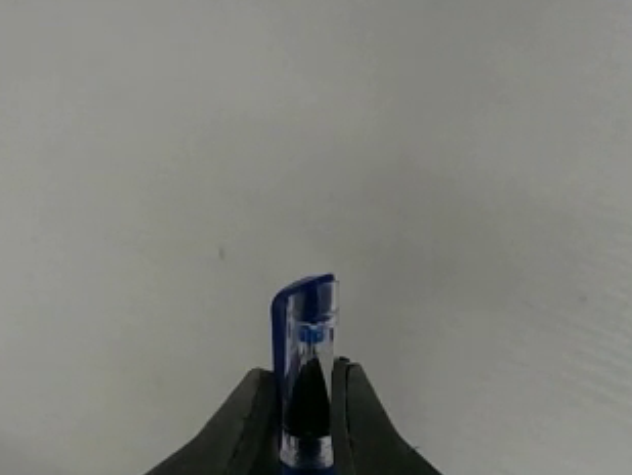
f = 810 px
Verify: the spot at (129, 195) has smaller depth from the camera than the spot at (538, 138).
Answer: No.
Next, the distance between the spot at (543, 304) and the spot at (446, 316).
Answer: Somewhere around 2.5cm.
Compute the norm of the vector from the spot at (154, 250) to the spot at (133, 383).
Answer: Estimated: 4.3cm.
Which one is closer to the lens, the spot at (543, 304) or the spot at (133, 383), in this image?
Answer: That would be the spot at (543, 304).
